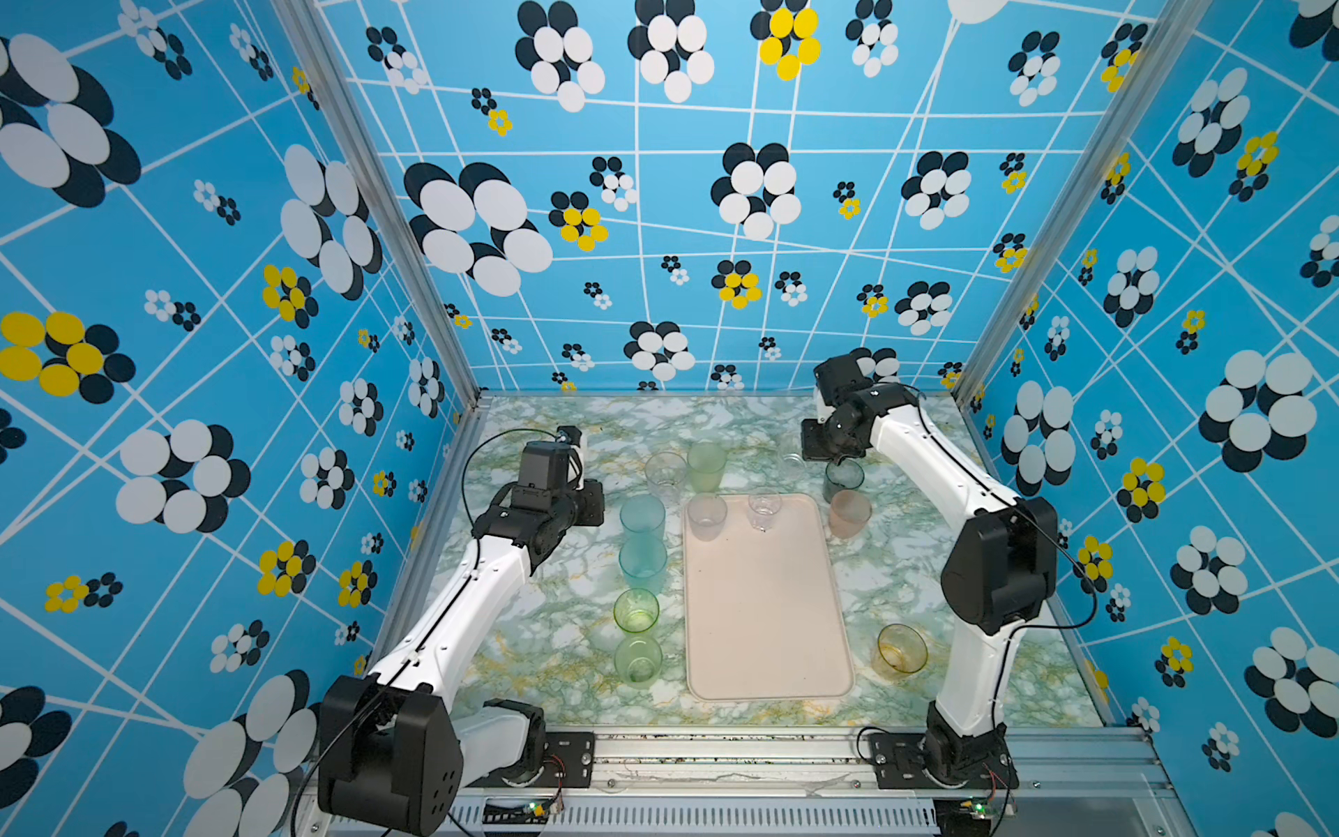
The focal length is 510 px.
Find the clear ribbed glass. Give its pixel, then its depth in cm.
(762, 504), 99.5 cm
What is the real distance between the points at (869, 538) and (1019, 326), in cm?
54.9
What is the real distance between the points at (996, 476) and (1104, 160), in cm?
61.3
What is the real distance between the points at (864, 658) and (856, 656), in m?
0.015
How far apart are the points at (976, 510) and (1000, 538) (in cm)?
3.4
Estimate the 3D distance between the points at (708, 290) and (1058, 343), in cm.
66.8
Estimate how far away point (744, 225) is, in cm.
95.9
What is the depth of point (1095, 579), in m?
0.870
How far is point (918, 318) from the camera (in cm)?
111.2
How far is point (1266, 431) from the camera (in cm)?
61.0
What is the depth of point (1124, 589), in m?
0.812
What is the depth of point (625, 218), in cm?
94.4
